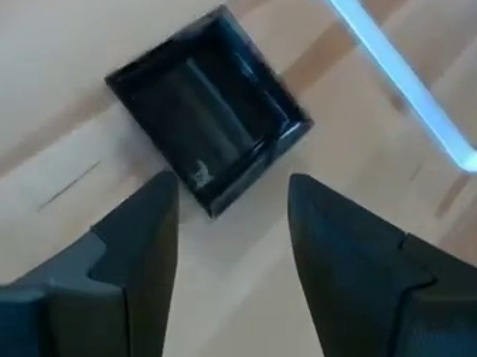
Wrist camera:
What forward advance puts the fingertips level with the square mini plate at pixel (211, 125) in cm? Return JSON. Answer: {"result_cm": 7.3}
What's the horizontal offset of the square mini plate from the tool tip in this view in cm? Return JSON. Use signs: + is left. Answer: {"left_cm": 0.6}
